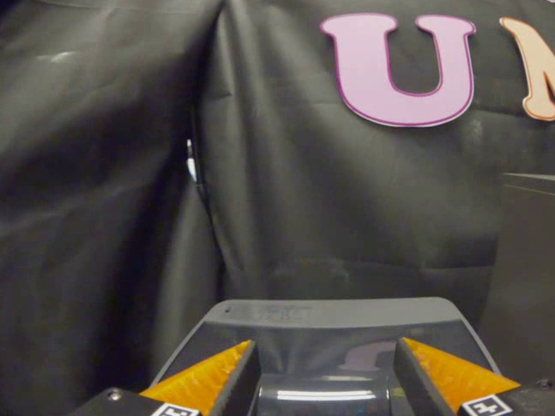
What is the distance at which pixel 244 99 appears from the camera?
30.0 cm

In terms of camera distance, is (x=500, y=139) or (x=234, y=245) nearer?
(x=500, y=139)

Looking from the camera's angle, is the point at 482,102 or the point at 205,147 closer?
the point at 482,102

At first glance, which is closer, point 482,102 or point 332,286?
point 482,102

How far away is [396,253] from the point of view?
0.284m

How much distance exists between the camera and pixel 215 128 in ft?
1.034

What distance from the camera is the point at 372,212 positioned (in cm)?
28.4

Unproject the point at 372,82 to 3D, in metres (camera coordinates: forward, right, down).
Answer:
(0.250, 0.090, -0.150)

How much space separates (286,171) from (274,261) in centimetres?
11.9

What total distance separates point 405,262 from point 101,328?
391mm

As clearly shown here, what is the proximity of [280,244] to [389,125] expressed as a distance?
0.190 meters

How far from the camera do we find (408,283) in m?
0.285

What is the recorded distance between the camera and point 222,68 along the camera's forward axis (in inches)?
11.83

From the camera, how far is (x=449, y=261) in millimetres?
268

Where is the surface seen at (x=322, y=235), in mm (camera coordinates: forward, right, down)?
(304, 48, 34)

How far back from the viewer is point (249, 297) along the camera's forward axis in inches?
13.38

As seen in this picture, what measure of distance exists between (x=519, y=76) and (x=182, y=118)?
411 millimetres

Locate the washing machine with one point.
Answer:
(323, 316)
